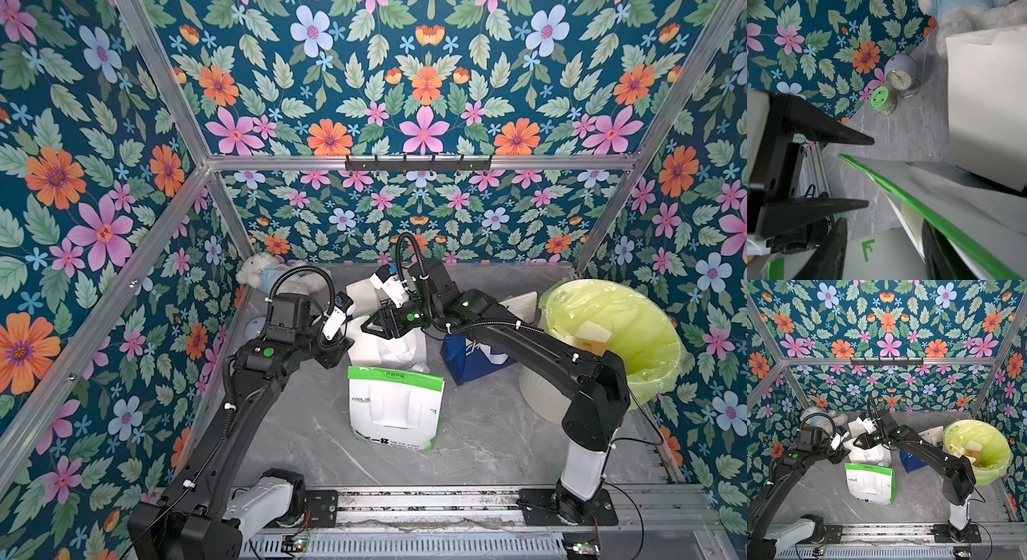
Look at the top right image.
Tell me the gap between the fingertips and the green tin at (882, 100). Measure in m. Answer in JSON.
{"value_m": 0.377}
